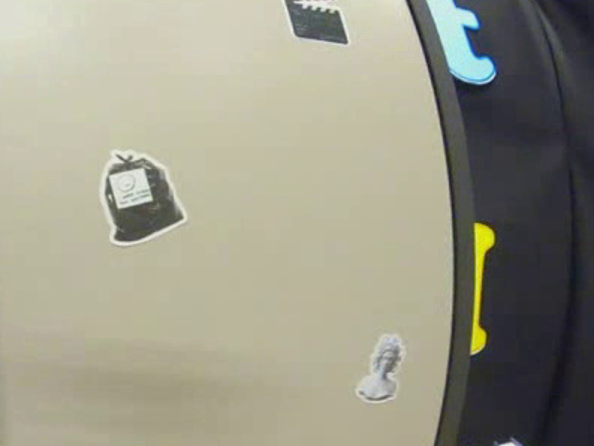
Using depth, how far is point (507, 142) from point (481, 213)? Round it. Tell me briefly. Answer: roughly 20 centimetres
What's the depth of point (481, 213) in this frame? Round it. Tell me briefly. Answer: The depth is 94 centimetres.
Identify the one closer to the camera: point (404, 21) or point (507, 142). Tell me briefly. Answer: Closer: point (404, 21)
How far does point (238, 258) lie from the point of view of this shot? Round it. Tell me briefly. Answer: Maybe 31 centimetres.
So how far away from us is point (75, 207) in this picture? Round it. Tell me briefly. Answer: I'd say 29 centimetres.
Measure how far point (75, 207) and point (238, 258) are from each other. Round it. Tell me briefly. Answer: ~11 centimetres
